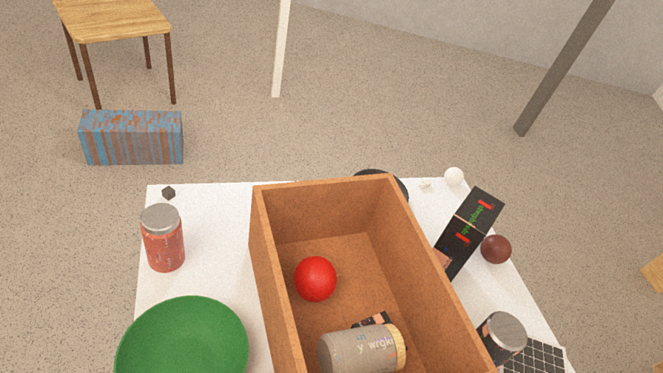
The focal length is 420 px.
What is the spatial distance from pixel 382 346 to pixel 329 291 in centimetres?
14.1

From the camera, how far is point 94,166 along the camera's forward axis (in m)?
1.96

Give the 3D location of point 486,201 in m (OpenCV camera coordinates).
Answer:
(0.274, 0.027, 0.744)

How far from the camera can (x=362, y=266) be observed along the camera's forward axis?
0.83 m

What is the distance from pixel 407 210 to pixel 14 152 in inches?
78.93

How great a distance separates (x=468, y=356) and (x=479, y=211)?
0.800 feet

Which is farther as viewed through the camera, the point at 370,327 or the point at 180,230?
the point at 180,230

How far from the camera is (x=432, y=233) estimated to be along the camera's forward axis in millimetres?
931

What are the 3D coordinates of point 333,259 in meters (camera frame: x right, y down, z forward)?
(0.004, 0.144, 0.831)

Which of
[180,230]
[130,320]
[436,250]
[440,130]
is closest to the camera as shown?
[180,230]

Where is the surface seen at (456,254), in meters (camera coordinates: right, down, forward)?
(0.223, 0.121, 0.748)

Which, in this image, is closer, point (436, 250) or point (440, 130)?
point (436, 250)

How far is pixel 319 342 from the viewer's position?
24.92 inches

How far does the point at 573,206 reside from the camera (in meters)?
2.42

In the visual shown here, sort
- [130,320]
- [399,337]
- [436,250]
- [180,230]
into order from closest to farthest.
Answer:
[399,337] → [180,230] → [436,250] → [130,320]

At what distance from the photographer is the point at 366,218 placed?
85.5 cm

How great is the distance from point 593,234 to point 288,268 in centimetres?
212.4

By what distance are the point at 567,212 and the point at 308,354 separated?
2173mm

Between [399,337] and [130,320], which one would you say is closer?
[399,337]

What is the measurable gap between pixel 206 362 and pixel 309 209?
30.3 centimetres

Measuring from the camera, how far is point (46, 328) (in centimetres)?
144.2

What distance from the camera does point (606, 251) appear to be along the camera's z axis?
2.21m

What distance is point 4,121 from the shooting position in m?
2.05
